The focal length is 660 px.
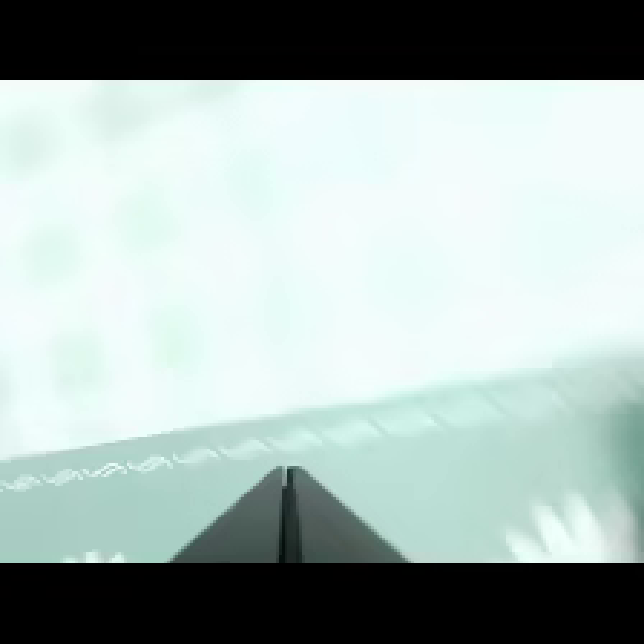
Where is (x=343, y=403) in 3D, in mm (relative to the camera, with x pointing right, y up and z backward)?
(40, -29, -414)

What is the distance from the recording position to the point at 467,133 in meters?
0.381

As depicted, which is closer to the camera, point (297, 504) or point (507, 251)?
point (297, 504)

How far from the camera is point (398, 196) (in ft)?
1.303

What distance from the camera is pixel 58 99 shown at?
0.468 meters

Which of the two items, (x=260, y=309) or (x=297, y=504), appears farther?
(x=260, y=309)

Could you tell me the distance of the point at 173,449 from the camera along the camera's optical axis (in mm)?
451

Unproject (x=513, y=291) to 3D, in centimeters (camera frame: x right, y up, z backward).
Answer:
(13.4, 3.8, -38.0)

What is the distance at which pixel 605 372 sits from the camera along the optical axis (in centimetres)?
36.7

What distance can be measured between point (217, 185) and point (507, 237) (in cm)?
18.6

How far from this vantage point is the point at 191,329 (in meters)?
0.446

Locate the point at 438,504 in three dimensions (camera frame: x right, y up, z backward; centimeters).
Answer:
(9.6, -8.9, -39.8)

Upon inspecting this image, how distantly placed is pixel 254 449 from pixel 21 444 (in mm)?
185

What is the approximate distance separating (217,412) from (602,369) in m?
0.236

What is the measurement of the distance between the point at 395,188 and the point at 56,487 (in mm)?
318

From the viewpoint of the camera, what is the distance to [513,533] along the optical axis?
0.386 metres

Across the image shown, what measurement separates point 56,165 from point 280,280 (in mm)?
189

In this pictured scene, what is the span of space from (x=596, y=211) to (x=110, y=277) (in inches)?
12.24

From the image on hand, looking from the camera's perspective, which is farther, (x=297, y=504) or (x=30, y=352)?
(x=30, y=352)

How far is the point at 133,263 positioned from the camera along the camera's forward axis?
0.458 meters

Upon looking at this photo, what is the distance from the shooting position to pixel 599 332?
36.7cm
